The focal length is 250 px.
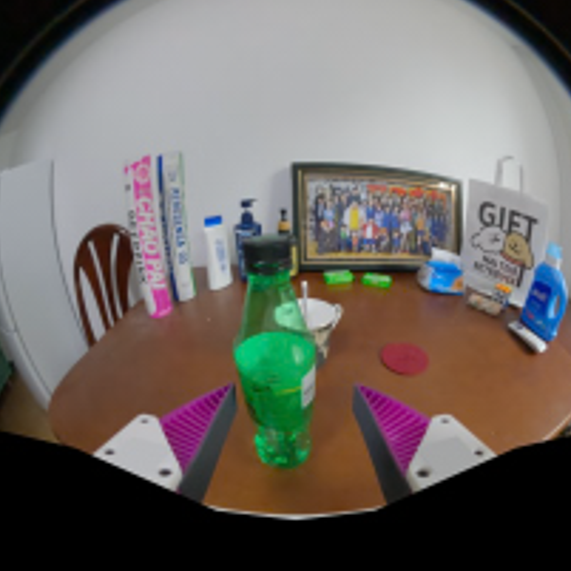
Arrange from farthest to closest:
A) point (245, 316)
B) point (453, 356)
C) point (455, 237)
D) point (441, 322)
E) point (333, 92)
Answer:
point (455, 237) > point (333, 92) > point (441, 322) > point (453, 356) > point (245, 316)

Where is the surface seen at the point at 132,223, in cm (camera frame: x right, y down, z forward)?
(-34.1, -14.1, 46.2)

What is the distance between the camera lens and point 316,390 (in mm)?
343

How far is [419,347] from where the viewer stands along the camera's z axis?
40.9cm

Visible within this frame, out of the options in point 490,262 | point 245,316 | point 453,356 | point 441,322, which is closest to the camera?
point 245,316

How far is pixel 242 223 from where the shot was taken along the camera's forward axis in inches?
26.73

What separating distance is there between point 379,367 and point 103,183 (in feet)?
3.815

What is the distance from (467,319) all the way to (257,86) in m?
0.959

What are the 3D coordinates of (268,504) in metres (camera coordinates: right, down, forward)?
(-0.021, 0.227, 0.180)

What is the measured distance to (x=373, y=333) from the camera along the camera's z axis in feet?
1.539

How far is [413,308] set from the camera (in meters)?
0.556

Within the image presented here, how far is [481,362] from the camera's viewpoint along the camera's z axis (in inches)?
13.42

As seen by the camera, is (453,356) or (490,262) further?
(490,262)

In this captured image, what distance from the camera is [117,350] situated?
0.428 m

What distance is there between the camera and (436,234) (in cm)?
74.4

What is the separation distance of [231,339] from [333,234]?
1.554 ft

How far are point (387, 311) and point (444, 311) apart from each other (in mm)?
160

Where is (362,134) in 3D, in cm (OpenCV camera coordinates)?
(25.5, -51.9, 70.7)

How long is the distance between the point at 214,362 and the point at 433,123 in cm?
104.5

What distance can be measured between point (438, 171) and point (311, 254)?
1.967ft

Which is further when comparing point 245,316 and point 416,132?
point 416,132

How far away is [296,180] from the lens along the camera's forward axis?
2.359 feet

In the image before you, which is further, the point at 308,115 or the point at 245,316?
the point at 308,115
